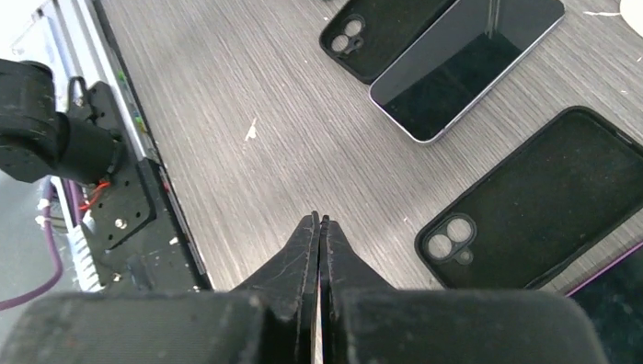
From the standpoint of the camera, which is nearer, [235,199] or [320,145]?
[320,145]

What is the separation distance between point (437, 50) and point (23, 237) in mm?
504

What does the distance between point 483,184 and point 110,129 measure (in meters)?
0.386

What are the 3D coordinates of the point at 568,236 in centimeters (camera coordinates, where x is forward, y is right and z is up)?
(24.9, 15.7, -3.5)

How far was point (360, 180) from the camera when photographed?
1.052 ft

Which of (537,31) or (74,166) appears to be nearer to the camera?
(537,31)

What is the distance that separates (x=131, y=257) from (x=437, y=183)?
0.301m

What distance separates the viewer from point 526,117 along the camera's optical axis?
281 millimetres

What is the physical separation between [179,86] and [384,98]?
23.3cm

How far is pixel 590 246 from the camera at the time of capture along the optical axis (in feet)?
0.794

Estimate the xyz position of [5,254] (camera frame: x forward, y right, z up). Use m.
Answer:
(0.479, -0.381, -0.087)

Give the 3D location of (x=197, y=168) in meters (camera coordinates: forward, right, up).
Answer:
(0.393, -0.122, 0.013)

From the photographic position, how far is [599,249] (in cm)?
24.5

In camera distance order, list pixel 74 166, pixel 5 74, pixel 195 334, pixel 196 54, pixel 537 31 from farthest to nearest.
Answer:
pixel 196 54 → pixel 74 166 → pixel 5 74 → pixel 537 31 → pixel 195 334

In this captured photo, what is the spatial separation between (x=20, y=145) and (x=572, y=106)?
0.416 metres

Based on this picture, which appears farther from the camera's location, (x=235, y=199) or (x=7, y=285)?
(x=7, y=285)

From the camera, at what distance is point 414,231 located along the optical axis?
0.294 metres

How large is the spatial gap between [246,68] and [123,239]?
211mm

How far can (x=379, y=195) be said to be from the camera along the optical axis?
1.021 ft

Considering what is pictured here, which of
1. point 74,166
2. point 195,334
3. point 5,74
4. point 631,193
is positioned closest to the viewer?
point 195,334

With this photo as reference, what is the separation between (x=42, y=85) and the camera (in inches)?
13.60

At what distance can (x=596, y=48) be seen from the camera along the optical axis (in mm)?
274

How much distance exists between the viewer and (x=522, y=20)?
0.295m
